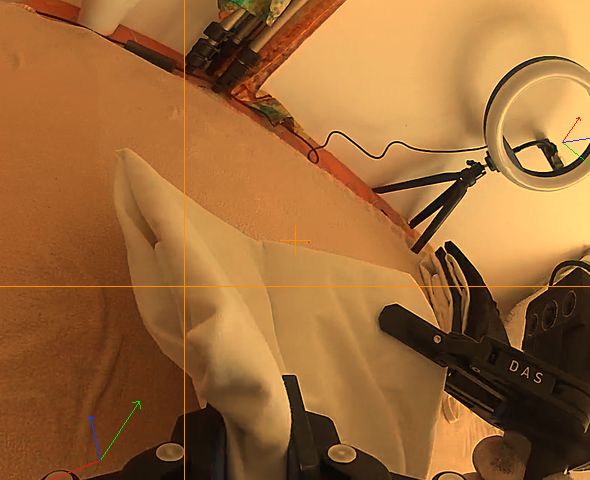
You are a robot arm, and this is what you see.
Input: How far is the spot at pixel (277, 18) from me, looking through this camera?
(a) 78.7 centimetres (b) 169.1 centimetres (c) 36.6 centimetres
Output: (c)
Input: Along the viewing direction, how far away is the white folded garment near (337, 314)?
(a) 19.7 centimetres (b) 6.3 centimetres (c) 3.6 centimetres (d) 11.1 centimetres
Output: (a)
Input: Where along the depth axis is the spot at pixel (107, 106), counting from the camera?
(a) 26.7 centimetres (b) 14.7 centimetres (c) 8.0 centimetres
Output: (a)
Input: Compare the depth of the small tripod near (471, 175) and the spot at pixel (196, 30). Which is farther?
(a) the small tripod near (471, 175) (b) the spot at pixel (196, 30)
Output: (a)
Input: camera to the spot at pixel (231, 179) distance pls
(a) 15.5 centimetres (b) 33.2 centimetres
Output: (b)
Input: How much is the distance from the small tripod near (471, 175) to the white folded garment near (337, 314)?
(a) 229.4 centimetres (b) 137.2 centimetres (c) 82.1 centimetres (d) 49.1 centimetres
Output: (d)
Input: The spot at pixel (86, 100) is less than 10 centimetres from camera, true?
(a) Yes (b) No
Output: (b)
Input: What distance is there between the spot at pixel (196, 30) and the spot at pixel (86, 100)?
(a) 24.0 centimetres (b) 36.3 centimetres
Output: (a)
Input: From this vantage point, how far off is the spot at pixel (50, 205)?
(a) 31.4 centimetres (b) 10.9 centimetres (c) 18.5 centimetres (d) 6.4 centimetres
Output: (c)
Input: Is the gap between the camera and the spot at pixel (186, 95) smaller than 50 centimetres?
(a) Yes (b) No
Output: (a)
